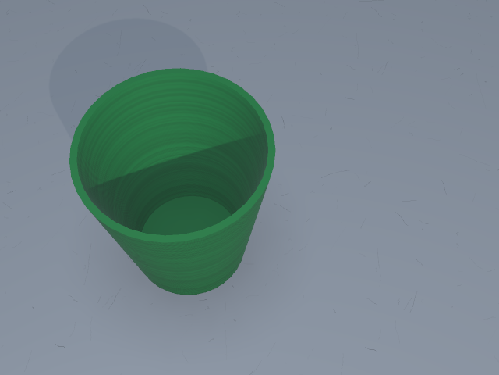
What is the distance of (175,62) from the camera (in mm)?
405

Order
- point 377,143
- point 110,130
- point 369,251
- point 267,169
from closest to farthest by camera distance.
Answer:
1. point 267,169
2. point 110,130
3. point 369,251
4. point 377,143

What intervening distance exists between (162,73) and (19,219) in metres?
0.132

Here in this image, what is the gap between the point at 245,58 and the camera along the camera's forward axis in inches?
16.01

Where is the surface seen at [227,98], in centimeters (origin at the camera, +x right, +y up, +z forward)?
(-1.0, 4.0, 28.3)

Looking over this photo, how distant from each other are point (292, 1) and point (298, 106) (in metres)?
0.088

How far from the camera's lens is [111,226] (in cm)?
24.3

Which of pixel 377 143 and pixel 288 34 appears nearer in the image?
pixel 377 143

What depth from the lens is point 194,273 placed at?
288 millimetres

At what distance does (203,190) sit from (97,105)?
0.093 metres

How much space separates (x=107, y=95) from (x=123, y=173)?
47 mm

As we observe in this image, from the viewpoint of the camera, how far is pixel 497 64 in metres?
0.405

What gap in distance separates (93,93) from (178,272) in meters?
0.159

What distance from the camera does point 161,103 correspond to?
11.55 inches

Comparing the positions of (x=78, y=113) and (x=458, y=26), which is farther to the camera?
(x=458, y=26)

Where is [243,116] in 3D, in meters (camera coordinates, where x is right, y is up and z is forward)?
(-0.003, 0.032, 0.283)

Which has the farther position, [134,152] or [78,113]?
[78,113]

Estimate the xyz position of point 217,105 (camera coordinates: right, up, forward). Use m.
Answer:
(-0.014, 0.037, 0.290)

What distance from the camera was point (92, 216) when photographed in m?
0.351

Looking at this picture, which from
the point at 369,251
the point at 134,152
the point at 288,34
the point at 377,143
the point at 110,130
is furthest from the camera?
the point at 288,34

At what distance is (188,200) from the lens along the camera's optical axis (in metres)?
0.352

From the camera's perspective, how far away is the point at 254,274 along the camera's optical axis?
1.098ft

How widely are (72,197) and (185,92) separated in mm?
109
